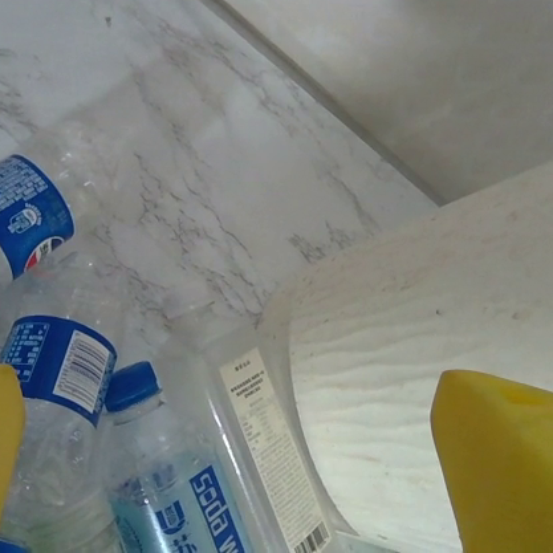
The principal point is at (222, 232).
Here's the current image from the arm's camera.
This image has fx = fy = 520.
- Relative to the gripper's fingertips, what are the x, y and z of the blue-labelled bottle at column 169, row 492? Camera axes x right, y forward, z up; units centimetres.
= -2.9, 17.2, -10.5
